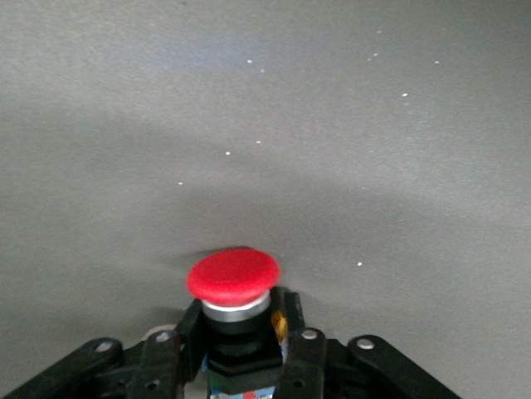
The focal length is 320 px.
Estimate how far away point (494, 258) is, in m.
0.167
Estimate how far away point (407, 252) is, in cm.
16.2
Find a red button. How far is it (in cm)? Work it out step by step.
Position in the image: (233, 278)
Edge pixels: (186, 281), (280, 274)
Size in pixels = sqrt((280 - 186)^2 + (281 - 274)^2) = 94 px
Real size ≈ 4.0 cm
Depth = focal length * real size / size in pixels = 320 * 4.0 / 94 = 13.6 cm
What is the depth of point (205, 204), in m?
0.148
